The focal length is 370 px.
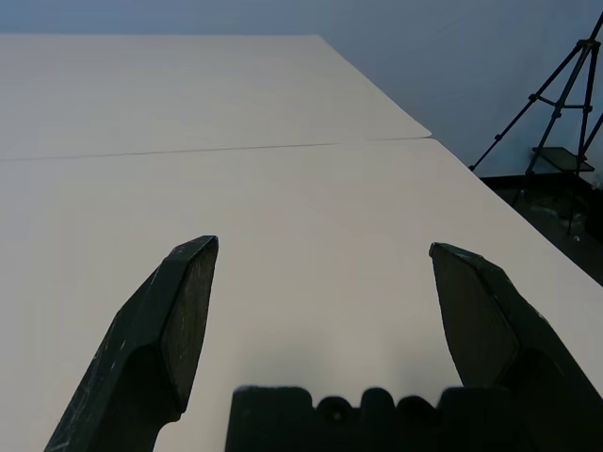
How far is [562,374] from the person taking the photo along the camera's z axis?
0.227ft

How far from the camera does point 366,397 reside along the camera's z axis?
2.44 inches

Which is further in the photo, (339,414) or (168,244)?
(168,244)

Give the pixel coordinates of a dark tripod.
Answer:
(555, 104)

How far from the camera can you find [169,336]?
77 millimetres

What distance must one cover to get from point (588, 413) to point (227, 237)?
0.22 metres

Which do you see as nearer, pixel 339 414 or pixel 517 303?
pixel 339 414

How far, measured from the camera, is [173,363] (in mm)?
80

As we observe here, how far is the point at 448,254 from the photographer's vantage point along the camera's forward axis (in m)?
0.11

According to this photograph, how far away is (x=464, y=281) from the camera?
0.336 feet

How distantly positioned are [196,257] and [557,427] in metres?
0.09

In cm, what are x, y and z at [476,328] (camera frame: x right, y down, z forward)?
(4.6, 2.6, 9.4)

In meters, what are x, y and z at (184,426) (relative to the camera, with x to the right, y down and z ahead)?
(-0.049, 0.088, 0.161)

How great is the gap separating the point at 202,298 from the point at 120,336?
3.2 centimetres

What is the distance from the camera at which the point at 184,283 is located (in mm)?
90

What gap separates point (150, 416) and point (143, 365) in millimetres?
11

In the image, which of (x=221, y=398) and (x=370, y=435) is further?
(x=221, y=398)

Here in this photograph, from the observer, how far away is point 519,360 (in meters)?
0.08
